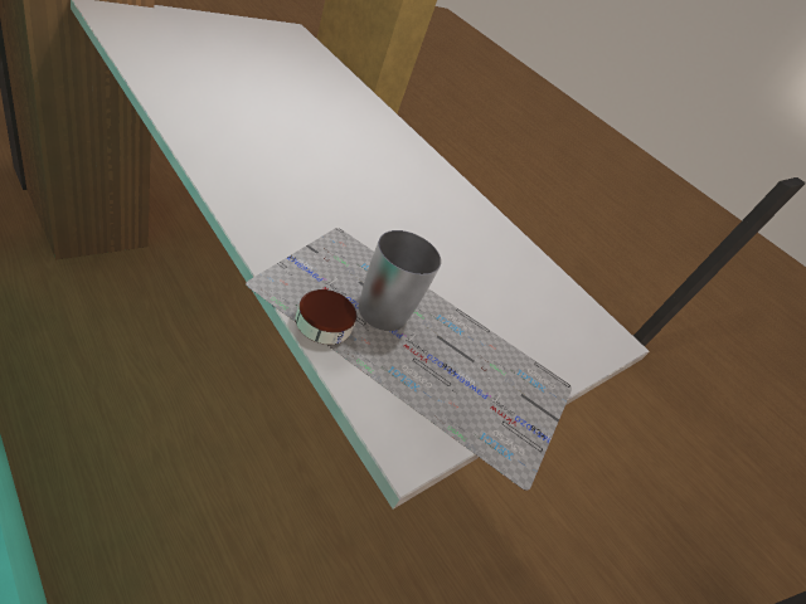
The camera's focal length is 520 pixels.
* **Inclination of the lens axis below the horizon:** 40 deg
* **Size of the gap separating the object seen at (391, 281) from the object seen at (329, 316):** 2.1 centimeters
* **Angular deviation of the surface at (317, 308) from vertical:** 90 deg
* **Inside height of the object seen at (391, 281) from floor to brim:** 12.6 centimeters
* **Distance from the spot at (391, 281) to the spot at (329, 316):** 10.1 centimeters
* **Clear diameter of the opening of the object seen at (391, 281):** 9.4 centimeters
